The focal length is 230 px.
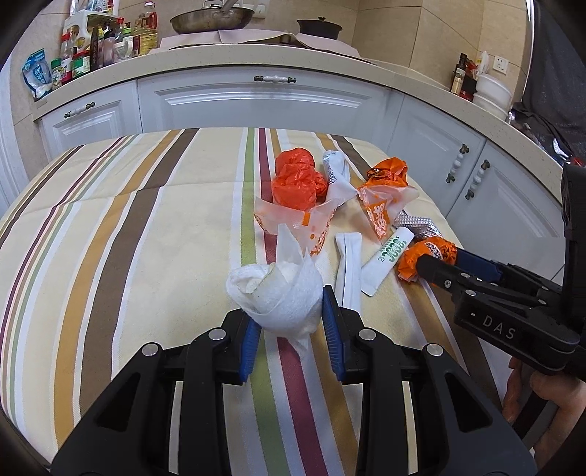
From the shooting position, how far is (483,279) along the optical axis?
0.141m

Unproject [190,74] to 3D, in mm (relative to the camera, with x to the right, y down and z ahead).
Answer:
(-271, -428, 435)

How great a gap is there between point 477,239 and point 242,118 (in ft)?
2.383

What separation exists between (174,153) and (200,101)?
0.336 metres

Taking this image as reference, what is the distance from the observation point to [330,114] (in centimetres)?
64.7

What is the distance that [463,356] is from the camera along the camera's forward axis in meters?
0.126

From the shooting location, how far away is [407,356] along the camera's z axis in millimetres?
70

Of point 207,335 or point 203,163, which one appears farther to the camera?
point 203,163

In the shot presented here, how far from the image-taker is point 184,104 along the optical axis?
494mm

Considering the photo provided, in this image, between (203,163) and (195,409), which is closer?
(195,409)

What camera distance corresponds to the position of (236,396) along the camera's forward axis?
10.3cm

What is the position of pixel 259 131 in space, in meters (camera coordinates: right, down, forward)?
(-0.063, -0.195, 0.382)

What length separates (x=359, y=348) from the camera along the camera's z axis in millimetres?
76

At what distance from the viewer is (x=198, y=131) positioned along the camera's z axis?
36.3 centimetres

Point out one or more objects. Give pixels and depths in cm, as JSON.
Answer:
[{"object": "white paper wad", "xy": [275, 297], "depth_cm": 9.6}]

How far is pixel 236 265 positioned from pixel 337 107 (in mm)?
665

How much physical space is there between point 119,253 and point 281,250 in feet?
0.501

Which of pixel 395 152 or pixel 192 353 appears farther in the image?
pixel 395 152
